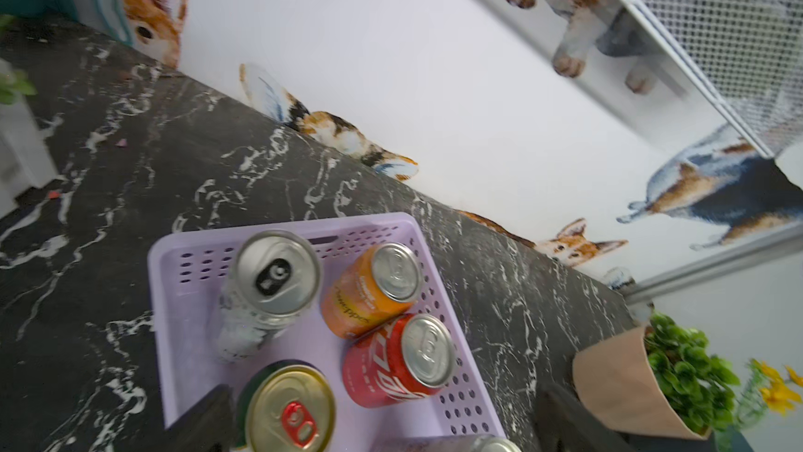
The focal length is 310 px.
[INFO] the orange can @ 375,290 distance (gripper tips) (mm): 171
[INFO] hand-frame displacement to the green can @ 285,410 (mm; count right and down and forward as positive): [-62, +90, +58]
[INFO] the red can @ 400,361 side-to-side offset (mm; use signs: + is right): +9
